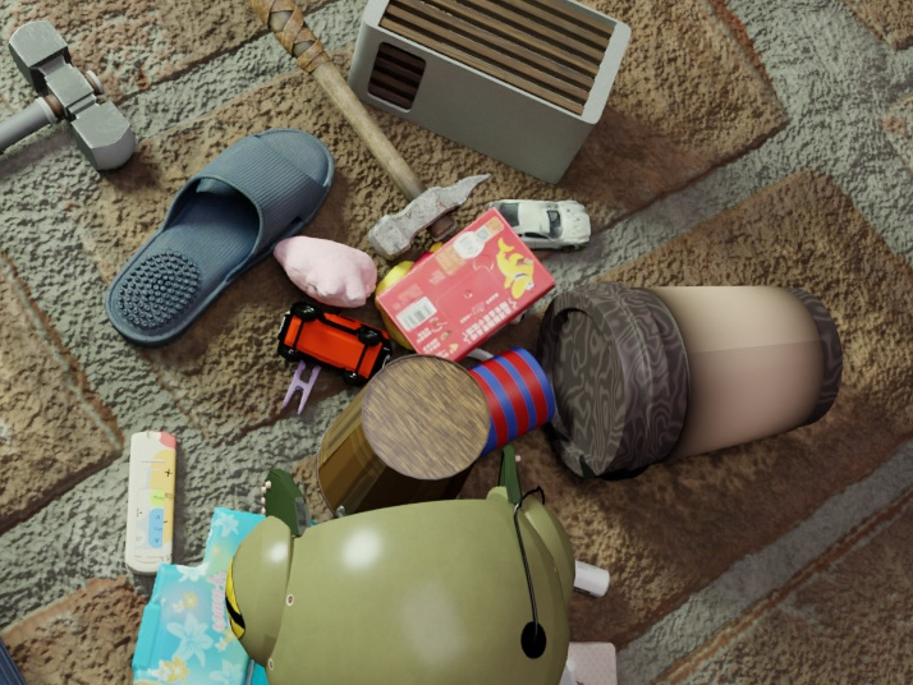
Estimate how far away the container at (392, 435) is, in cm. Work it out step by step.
Edges: (323, 437), (487, 436)
Actual size ~ 13.5 cm
Size in the image = sqrt((487 - 323)**2 + (437 - 436)**2) = 164 px
Focal length ~ 1170 px
Depth = focal length * actual size / size in the image = 1170 * 13.5 / 164 = 96.3 cm
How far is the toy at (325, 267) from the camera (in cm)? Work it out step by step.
Edges: (273, 251), (376, 282)
Actual size ~ 9.5 cm
Size in the image = sqrt((376 - 273)**2 + (282 - 251)**2) = 108 px
Depth = focal length * actual size / size in the image = 1170 * 9.5 / 108 = 102.9 cm
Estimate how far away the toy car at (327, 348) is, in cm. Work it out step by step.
Edges: (283, 317), (388, 358)
Actual size ~ 10.0 cm
Size in the image = sqrt((388 - 283)**2 + (358 - 317)**2) = 113 px
Depth = focal length * actual size / size in the image = 1170 * 10.0 / 113 = 103.5 cm
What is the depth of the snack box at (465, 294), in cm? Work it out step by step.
Edges: (403, 337), (526, 244)
Actual size ~ 13.5 cm
Size in the image = sqrt((526 - 403)**2 + (337 - 244)**2) = 154 px
Depth = focal length * actual size / size in the image = 1170 * 13.5 / 154 = 102.6 cm
